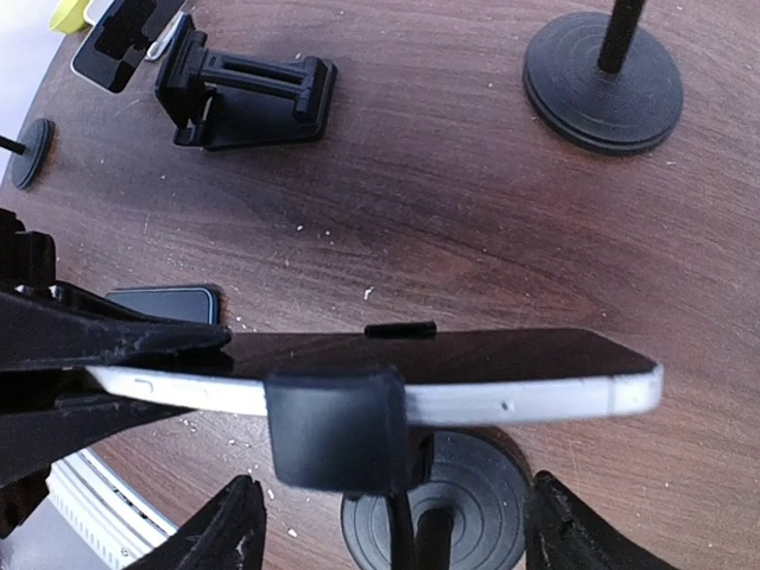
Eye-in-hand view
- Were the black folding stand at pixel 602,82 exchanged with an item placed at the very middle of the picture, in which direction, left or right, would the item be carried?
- Right.
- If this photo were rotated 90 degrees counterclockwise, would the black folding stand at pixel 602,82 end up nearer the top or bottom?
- Top.
